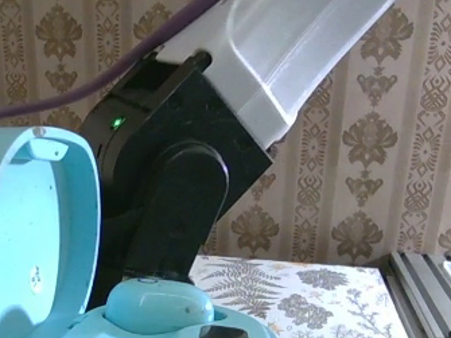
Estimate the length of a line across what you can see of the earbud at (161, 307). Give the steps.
Real span ≈ 2.0 cm
Edges: (107, 307), (213, 307)
Span in the image = 213 - 107 = 106 px
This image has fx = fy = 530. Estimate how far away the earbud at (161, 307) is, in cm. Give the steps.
Depth = focal length · real span / span in the image = 530 · 2.0 / 106 = 10.0 cm
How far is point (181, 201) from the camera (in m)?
0.21
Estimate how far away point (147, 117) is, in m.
0.21
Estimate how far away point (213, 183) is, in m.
0.21
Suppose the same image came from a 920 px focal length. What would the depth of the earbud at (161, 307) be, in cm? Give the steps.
Depth = focal length · real span / span in the image = 920 · 2.0 / 106 = 17.4 cm
